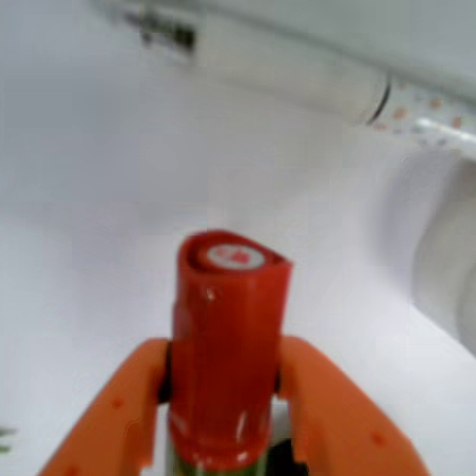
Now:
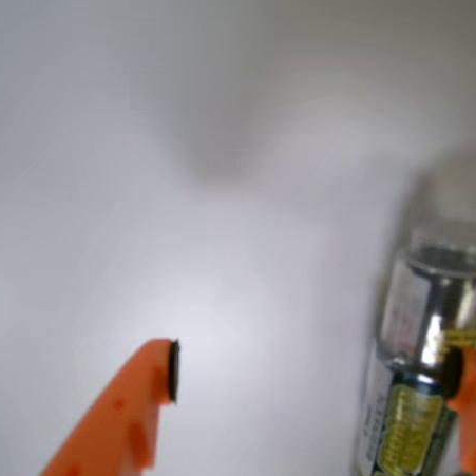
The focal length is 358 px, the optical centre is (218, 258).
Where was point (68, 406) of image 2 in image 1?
out of view
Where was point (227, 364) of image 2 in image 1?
out of view
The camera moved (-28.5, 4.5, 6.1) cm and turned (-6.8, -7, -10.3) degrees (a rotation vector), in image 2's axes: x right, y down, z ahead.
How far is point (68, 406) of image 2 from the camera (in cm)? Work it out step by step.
In image 1: out of view, so can't triangulate
Depth by eye ≈ 13.4 cm
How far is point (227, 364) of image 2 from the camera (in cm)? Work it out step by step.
In image 1: out of view, so can't triangulate
Depth by eye ≈ 11.0 cm
